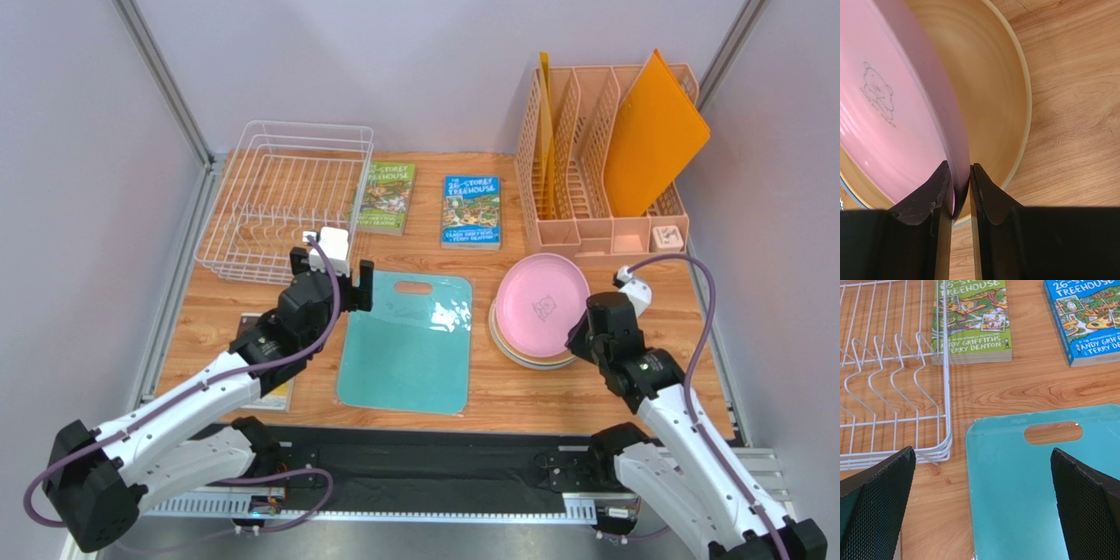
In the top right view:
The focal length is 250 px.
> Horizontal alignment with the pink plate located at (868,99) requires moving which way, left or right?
left
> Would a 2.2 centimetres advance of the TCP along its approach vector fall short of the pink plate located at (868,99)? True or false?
true
